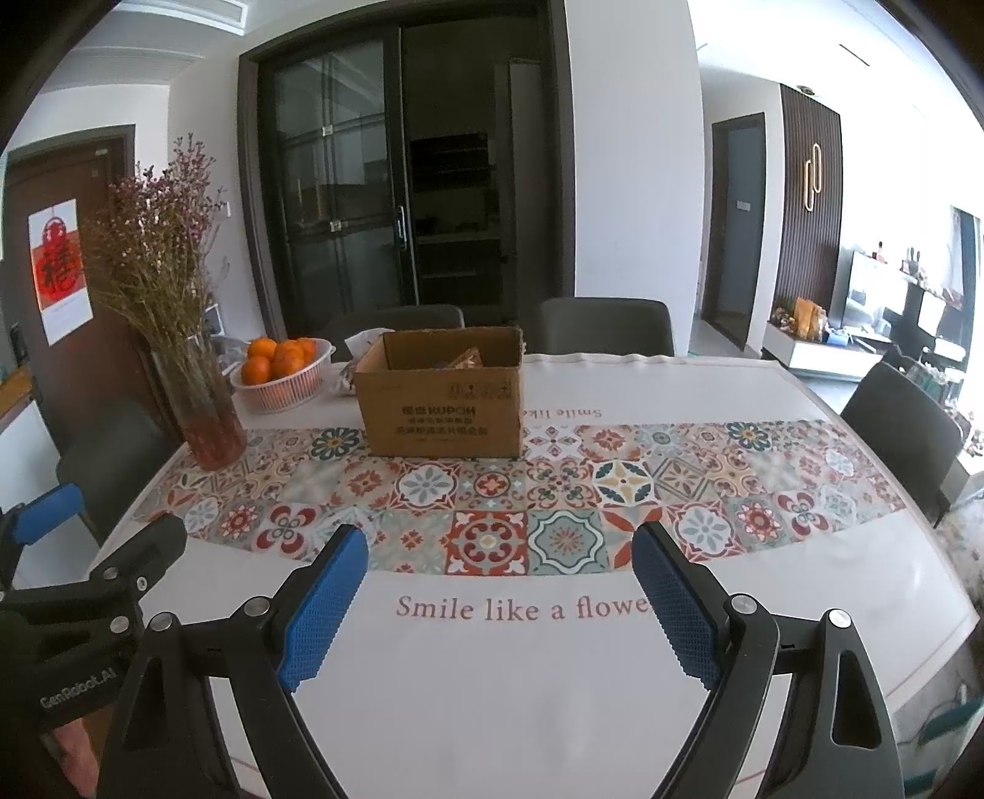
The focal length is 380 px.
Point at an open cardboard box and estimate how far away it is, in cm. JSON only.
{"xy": [443, 400], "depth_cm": 50.7}
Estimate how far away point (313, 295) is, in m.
1.725
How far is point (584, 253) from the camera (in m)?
1.482
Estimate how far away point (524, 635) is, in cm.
32.9
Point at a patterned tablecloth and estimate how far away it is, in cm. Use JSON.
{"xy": [523, 676], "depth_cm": 29.1}
